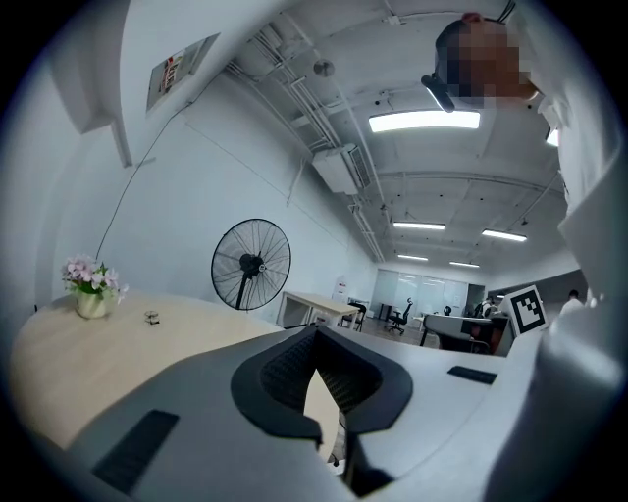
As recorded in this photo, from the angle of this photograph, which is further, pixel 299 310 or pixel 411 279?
pixel 411 279

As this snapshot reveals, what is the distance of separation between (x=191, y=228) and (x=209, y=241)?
0.740ft

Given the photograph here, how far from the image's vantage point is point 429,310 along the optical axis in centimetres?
466.3

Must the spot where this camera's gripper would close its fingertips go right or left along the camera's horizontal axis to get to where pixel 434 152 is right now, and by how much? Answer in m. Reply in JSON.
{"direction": "right", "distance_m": 2.026}

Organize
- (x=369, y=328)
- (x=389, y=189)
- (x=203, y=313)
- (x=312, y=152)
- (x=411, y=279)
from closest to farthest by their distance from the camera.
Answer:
(x=203, y=313), (x=312, y=152), (x=389, y=189), (x=369, y=328), (x=411, y=279)

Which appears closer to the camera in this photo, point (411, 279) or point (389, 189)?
point (389, 189)

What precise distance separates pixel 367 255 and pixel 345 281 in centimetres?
236.7

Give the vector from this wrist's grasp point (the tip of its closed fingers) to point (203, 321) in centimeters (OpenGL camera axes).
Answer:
(-51.4, -25.8, -43.7)

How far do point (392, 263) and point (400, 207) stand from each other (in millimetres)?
2635

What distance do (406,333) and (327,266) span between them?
3.615m

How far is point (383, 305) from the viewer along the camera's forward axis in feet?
17.697

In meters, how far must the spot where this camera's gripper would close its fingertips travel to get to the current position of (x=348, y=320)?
3.566

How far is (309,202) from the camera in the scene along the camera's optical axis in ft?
8.606

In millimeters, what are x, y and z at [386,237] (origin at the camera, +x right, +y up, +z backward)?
(2824, 607, -5507)

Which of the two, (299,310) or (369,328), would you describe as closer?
(299,310)

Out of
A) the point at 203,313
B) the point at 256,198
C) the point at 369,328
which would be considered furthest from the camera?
the point at 369,328

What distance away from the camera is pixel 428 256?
17.051 ft

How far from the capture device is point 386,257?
5.877 metres

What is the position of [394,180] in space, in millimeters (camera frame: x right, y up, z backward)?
(1900, 1715, -3056)

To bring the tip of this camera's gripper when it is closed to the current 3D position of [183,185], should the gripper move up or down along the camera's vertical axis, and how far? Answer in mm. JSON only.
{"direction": "up", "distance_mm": 692}

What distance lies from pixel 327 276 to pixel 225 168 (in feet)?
9.589

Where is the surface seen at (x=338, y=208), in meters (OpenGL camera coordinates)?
(0.573, 1.102, -3.525)

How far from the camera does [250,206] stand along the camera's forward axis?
1710mm

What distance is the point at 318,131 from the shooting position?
188.6cm

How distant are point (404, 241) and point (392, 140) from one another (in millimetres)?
4653

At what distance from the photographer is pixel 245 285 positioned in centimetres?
120.2

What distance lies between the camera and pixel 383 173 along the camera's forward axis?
268.6cm
